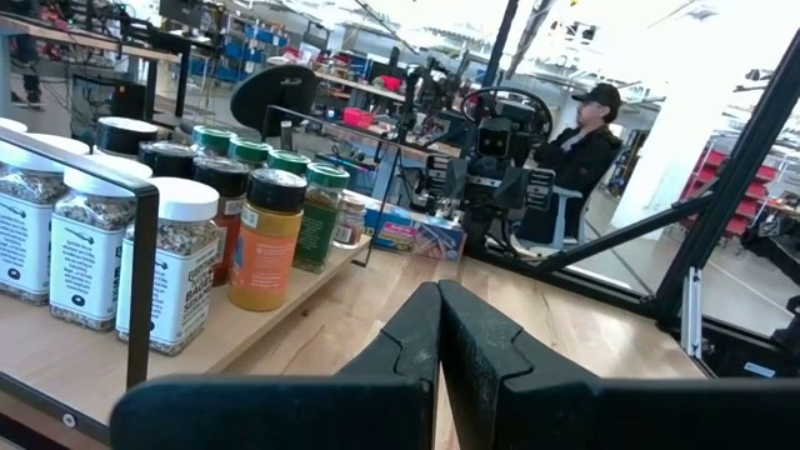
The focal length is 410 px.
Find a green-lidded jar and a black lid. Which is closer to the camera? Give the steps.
Green-lidded jar: pixel (326, 176), depth: about 39.8 cm
Black lid: pixel (276, 186), depth: about 29.3 cm
Compare the depths: 29.3 < 39.8
Closer to the camera: black lid
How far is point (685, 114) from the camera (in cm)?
344.2
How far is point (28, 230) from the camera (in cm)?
25.7
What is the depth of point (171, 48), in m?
3.054
